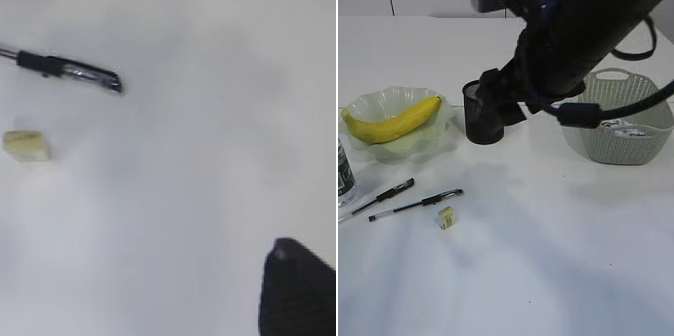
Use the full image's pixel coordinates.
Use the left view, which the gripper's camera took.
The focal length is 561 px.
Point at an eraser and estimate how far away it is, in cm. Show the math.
Location: (26, 144)
Endpoints: (3, 146), (50, 146)
Span in the image = 50 − 3 = 47 px
Real span ≈ 2.6 cm
Depth = focal length × real span ÷ span in the image = 561 × 2.6 ÷ 47 = 31.0 cm
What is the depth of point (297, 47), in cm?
35.8
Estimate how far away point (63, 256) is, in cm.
33.5
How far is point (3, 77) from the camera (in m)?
0.364
